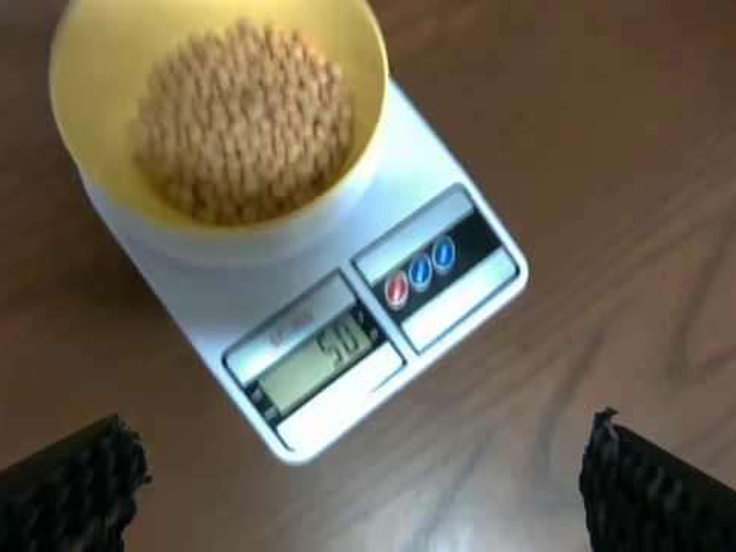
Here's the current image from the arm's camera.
Give me the side offset to the scale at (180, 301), measured from the fingertips. Tell me briefly. About 8.3 cm left.
please estimate depth for the scale
Tell me briefly. Maybe 22.3 cm.
